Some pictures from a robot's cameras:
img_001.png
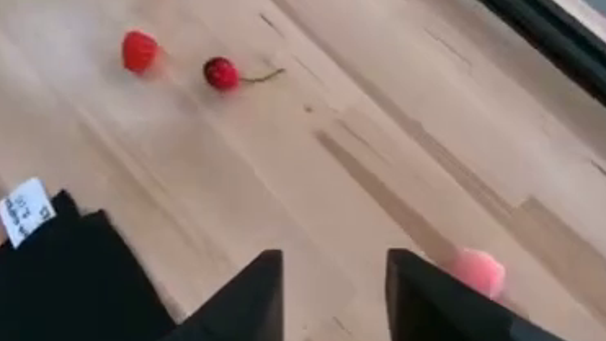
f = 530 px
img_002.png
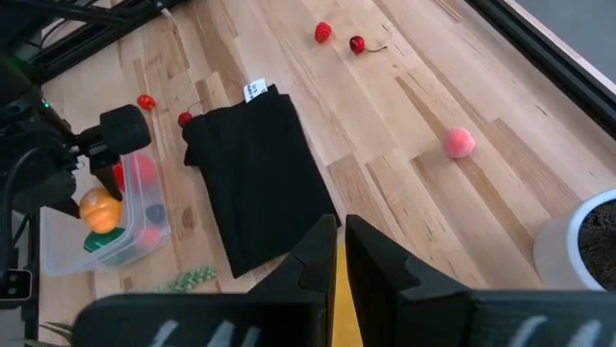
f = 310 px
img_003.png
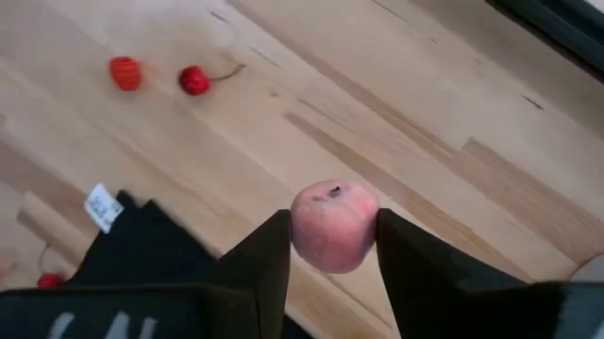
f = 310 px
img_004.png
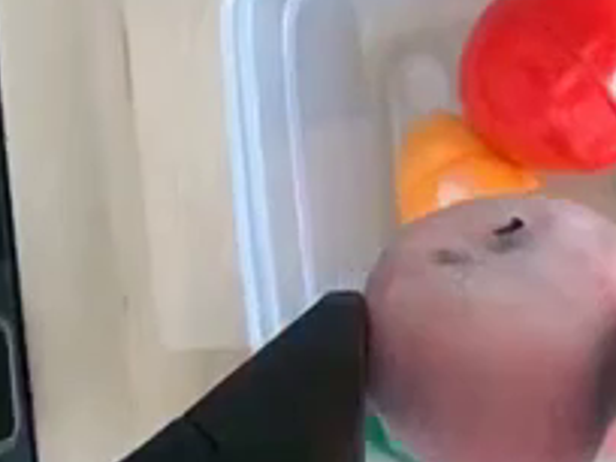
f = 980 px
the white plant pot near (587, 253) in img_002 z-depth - 23.6 centimeters
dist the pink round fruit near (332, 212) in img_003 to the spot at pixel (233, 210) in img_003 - 18.4 centimeters
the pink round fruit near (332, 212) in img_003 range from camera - 10.2 centimeters
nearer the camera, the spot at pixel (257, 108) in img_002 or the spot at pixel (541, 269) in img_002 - the spot at pixel (541, 269) in img_002
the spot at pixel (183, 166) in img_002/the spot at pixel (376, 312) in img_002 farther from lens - the spot at pixel (183, 166) in img_002
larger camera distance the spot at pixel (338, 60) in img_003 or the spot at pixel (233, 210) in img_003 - the spot at pixel (233, 210) in img_003
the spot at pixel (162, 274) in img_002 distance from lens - 40.1 centimeters
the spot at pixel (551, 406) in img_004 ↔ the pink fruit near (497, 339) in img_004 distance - 0.9 centimeters
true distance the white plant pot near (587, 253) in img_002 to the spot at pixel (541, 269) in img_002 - 5.6 centimeters
